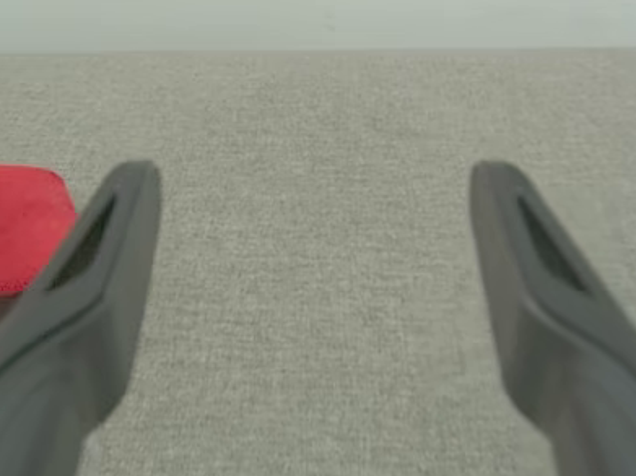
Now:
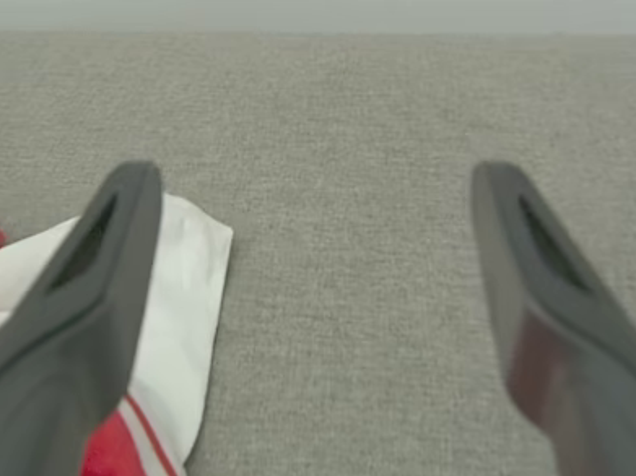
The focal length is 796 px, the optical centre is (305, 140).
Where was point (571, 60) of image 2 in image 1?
[498, 71]
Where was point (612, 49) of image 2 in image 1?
[538, 60]
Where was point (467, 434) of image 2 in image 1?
[386, 432]
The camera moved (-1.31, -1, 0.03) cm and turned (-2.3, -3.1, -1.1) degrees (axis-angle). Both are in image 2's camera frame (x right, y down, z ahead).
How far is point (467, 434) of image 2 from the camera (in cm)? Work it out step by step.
Match in image 1: (386, 432)
Lens distortion: small
Corrected for the turn = (386, 432) rotated by (2.3, 3.1, 1.1) degrees = (423, 400)
Parallax in x = 423 - 467 = -44 px
Pixels from centre = 423 - 305 = 118 px
Depth = (focal length * move right - pixels from centre * move ahead) / parallax = (796 * (-1.31) - 118 * 0.03) / (-44) = (-1042.76 - 3.54) / (-44) = -1046.3 / (-44) = 23.8 cm
